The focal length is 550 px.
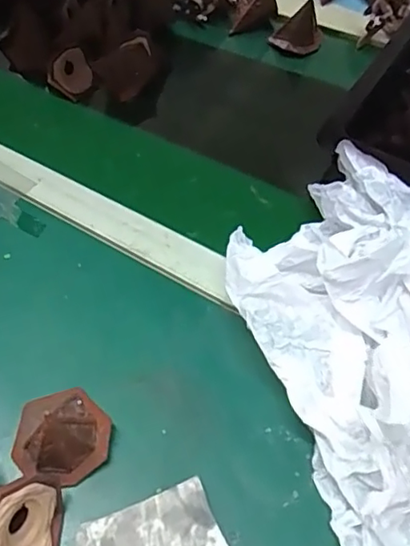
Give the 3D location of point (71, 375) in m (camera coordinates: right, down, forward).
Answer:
(-0.104, 0.076, 0.431)

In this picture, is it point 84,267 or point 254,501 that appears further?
point 84,267

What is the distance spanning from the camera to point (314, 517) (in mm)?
390

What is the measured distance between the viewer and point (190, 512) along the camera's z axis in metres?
0.381

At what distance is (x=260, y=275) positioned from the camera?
0.415 metres

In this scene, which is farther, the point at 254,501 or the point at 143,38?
the point at 143,38

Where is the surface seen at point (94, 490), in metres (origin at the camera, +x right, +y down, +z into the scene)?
(-0.076, 0.142, 0.389)

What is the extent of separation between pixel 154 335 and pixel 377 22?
50.6 cm

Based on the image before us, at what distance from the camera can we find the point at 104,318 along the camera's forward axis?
1.502 feet

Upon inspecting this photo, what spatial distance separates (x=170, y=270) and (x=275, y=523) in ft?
0.653

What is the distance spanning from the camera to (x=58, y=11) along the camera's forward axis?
0.659 metres

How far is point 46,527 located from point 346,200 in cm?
31.7

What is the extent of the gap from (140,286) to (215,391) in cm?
10.7

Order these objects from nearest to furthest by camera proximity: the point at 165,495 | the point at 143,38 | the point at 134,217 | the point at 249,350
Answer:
1. the point at 165,495
2. the point at 249,350
3. the point at 134,217
4. the point at 143,38

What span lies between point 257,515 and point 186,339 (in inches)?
5.05

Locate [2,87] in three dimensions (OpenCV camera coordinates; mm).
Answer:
(-307, -280, 771)

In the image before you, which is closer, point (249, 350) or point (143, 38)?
point (249, 350)

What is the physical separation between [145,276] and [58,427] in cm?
16.4

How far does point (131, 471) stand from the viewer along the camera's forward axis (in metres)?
0.398

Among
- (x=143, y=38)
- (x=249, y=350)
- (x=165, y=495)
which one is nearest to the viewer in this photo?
(x=165, y=495)

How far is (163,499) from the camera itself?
378mm

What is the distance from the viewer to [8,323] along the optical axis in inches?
17.69

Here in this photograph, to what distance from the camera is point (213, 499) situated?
392 millimetres
